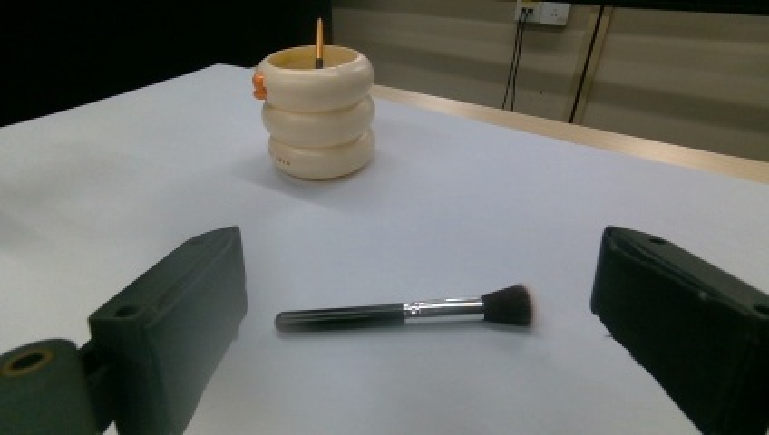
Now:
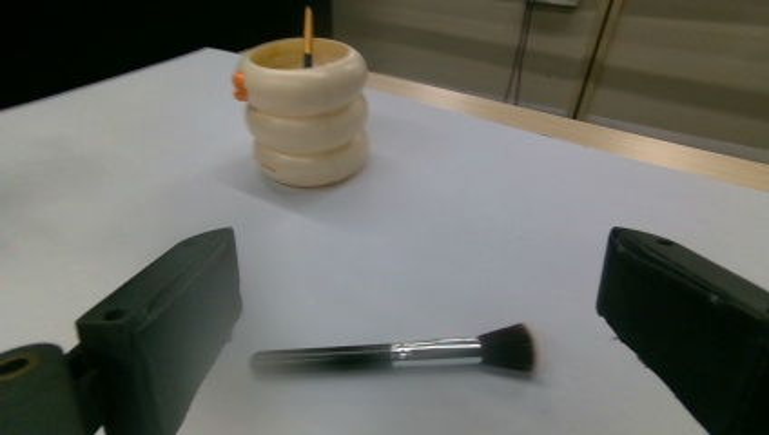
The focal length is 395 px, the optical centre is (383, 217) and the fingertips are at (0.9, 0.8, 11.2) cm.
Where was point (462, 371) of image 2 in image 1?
[466, 327]
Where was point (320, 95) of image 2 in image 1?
[331, 92]
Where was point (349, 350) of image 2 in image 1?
[364, 309]
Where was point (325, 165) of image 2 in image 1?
[335, 159]
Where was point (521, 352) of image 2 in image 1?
[520, 307]
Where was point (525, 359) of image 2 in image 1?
[523, 315]
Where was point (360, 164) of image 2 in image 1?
[367, 159]
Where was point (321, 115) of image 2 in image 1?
[333, 111]
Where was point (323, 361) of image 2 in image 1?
[341, 319]
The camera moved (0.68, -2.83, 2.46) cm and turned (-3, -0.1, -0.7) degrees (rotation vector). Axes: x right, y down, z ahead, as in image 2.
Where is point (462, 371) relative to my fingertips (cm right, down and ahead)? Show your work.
In image 1: (466, 327)
Lens distortion: small
With the camera's turn undone = (466, 327) rotated by (3, 0.1, 0.7) degrees = (464, 306)
Disparity in y = 306 − 371 = -65 px
Pixels from centre = 306 − 217 = 89 px
Depth = (focal length × move down − pixels from centre × move ahead) / disparity = (395 × (-2.83) − 89 × 2.46) / (-65) = (-1117.85 − 218.94) / (-65) = -1336.79 / (-65) = 20.6 cm
Right of the camera = (x − centre x) × depth / focal length = (462 − 383) × 20.6 / 395 = 4.1 cm
Down from the camera = (y − centre y) × depth / focal length = (371 − 217) × 20.6 / 395 = 8.0 cm
Offset = (right, down, depth) − fingertips = (4.1, 8.0, 20.6) − (0.9, 0.8, 11.2) = (3.2, 7.2, 9.4) cm
Would the fingertips close on that exact spot? no
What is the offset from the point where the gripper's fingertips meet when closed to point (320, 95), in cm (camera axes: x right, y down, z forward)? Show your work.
In image 1: (331, 92)
Lens distortion: small
With the camera's turn undone = (331, 92) rotated by (3, 0.1, 0.7) degrees = (332, 68)
Disparity in y = 68 − 95 = -27 px
Pixels from centre = 68 − 217 = -149 px
Depth = (focal length × move down − pixels from centre × move ahead) / disparity = (395 × (-2.83) − (-149) × 2.46) / (-27) = (-1117.85 − (-366.54)) / (-27) = -751.31 / (-27) = 27.8 cm
Right of the camera = (x − centre x) × depth / focal length = (320 − 383) × 27.8 / 395 = -4.4 cm
Down from the camera = (y − centre y) × depth / focal length = (95 − 217) × 27.8 / 395 = -8.6 cm
Offset = (right, down, depth) − fingertips = (-4.4, -8.6, 27.8) − (0.9, 0.8, 11.2) = (-5.3, -9.4, 16.6) cm
Would the fingertips close on that exact spot? no
